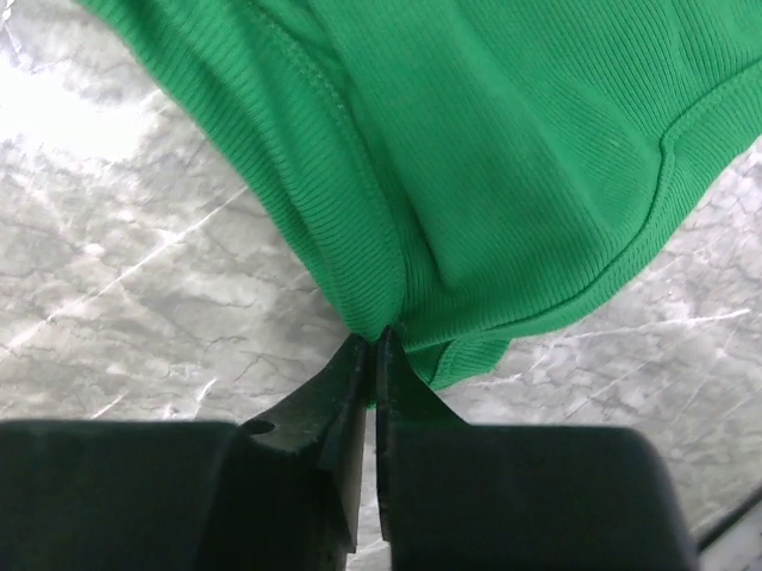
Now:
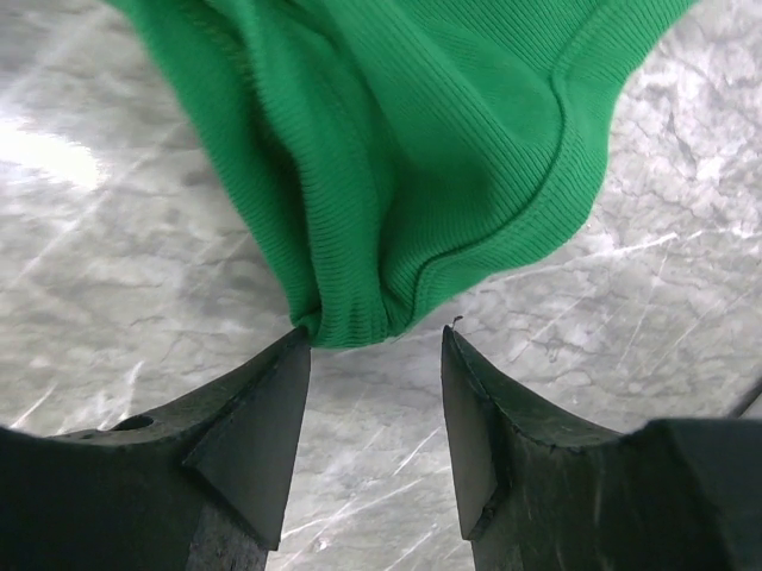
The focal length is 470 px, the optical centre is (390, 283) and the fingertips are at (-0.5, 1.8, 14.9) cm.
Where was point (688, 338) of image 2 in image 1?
[738, 411]
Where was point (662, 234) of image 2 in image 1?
[736, 309]
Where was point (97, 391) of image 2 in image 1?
[164, 404]
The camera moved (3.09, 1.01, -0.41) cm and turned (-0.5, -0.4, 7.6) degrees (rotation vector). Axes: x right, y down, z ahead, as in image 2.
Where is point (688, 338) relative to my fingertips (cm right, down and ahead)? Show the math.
Match in image 1: (738, 411)
Lens distortion: small
With the camera's turn undone = (738, 411) rotated by (0.5, 0.4, -7.6) degrees = (756, 360)
Parallax in x = 756 - 688 = 68 px
Pixels from centre = 756 - 390 = 366 px
Depth = (focal length · move right - pixels from centre · move ahead) / parallax = (470 · 3.09 - 366 · (-0.41)) / 68 = (1452.3 - (-150.06)) / 68 = 1602.36 / 68 = 23.6 cm
Right of the camera ≈ 15.2 cm
Down from the camera ≈ 2.8 cm
Offset = (right, down, depth) - fingertips = (15.2, 2.8, 23.6) - (-0.5, 1.8, 14.9) = (15.7, 1.0, 8.7) cm
Between the fingers? no
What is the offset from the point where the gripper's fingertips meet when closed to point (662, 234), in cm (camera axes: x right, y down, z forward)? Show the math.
Match in image 1: (736, 309)
Lens distortion: small
With the camera's turn undone = (736, 309) rotated by (0.5, 0.4, -7.6) degrees = (741, 259)
Parallax in x = 741 - 662 = 79 px
Pixels from centre = 741 - 390 = 351 px
Depth = (focal length · move right - pixels from centre · move ahead) / parallax = (470 · 3.09 - 351 · (-0.41)) / 79 = (1452.3 - (-143.91)) / 79 = 1596.21 / 79 = 20.2 cm
Right of the camera ≈ 11.9 cm
Down from the camera ≈ -2.1 cm
Offset = (right, down, depth) - fingertips = (11.9, -2.1, 20.2) - (-0.5, 1.8, 14.9) = (12.4, -3.9, 5.3) cm
Between the fingers? no
